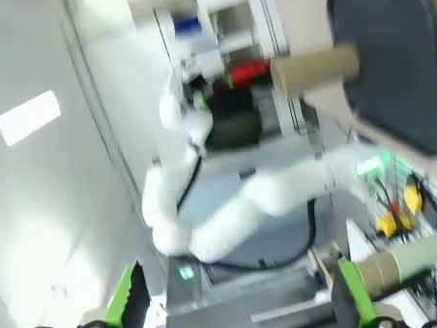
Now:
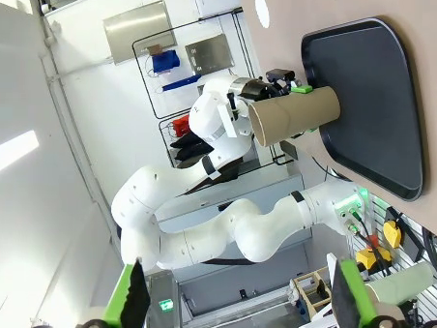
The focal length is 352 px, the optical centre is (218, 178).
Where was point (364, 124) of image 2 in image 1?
[389, 83]
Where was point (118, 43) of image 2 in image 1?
[140, 9]
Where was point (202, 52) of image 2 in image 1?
[225, 19]
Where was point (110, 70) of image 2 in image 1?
[132, 37]
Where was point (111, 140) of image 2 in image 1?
[133, 107]
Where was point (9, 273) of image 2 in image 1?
[30, 239]
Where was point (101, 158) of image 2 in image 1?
[123, 125]
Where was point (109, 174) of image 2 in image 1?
[132, 142]
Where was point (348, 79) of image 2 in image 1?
[372, 38]
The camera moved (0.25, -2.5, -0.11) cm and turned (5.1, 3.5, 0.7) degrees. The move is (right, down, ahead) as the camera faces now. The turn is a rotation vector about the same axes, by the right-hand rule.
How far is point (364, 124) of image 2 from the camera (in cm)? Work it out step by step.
Same point in image 1: (389, 83)
Lens distortion: too large to triangulate
Estimated depth: about 60.3 cm
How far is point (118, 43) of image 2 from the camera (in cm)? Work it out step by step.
Same point in image 1: (140, 9)
Lens distortion: too large to triangulate
Estimated depth: about 417.7 cm
